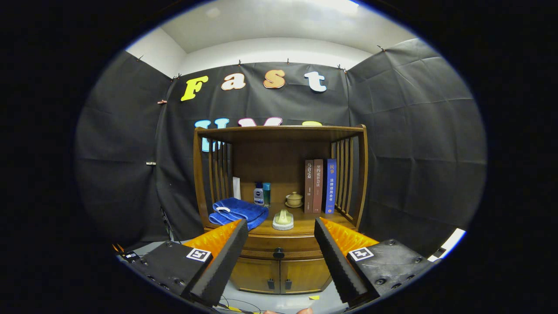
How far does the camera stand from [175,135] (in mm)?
992

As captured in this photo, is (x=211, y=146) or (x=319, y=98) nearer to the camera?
(x=211, y=146)

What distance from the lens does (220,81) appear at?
41.85 inches

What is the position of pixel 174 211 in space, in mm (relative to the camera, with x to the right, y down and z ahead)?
(-1055, 544, 1006)

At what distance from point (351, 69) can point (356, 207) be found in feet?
5.072

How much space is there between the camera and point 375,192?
2.824 ft

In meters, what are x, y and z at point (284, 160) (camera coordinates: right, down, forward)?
(0.006, -0.013, 0.731)

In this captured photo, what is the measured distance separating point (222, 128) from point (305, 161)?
0.343 meters

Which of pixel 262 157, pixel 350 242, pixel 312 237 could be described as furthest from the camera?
pixel 262 157

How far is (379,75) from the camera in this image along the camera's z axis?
746 mm

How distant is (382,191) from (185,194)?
1585 millimetres

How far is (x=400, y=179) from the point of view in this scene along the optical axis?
0.663 meters

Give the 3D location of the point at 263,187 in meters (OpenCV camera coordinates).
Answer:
(-0.088, 0.131, 0.653)

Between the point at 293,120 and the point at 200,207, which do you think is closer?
the point at 200,207

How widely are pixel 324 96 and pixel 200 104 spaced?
1.117m

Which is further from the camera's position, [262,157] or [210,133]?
[262,157]

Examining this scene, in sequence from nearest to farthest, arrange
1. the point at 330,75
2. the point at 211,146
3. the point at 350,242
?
1. the point at 350,242
2. the point at 211,146
3. the point at 330,75

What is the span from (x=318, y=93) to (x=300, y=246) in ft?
4.248

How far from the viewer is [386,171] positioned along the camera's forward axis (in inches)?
30.79

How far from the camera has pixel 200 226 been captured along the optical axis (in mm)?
1076

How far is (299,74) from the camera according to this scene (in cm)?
112.8

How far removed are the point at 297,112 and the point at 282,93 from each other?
0.243m

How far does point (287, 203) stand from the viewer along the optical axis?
675 millimetres
